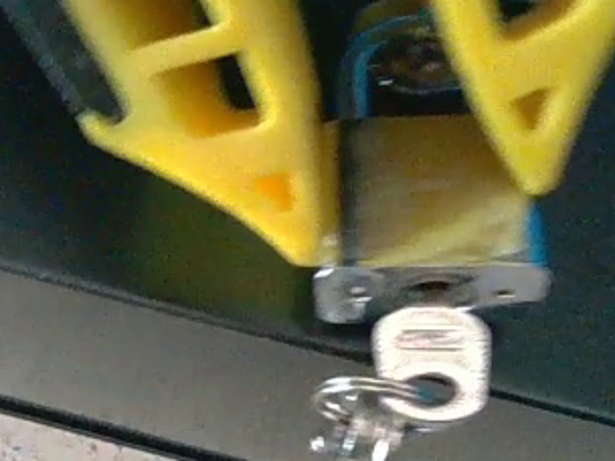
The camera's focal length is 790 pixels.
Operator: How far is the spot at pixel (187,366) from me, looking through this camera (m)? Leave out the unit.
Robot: 0.149
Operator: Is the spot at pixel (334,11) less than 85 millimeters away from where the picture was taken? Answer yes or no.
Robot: no
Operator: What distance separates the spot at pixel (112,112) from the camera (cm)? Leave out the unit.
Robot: 9.4
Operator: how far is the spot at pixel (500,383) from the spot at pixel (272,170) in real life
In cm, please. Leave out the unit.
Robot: 4.7
